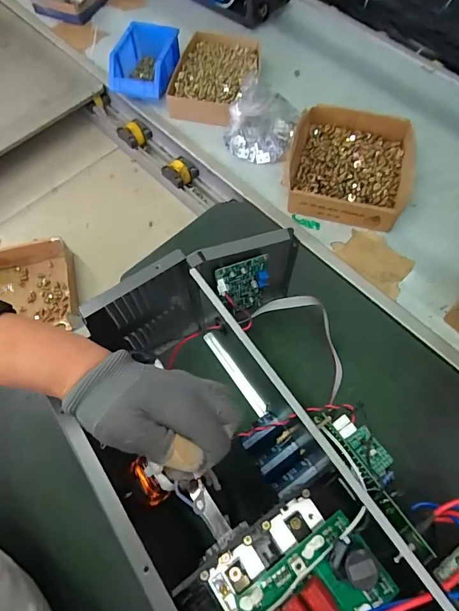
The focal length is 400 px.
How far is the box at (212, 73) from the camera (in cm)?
82.6
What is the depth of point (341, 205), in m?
0.69
